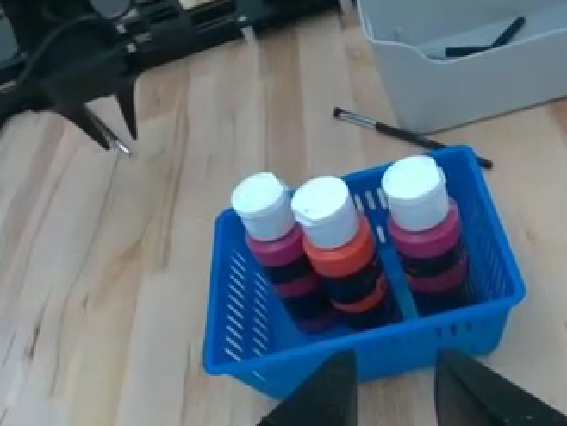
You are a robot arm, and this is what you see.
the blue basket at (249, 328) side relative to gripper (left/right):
left
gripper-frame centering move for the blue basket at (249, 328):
6.8 cm left, 7.8 cm down
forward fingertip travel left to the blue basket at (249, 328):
18.7 cm
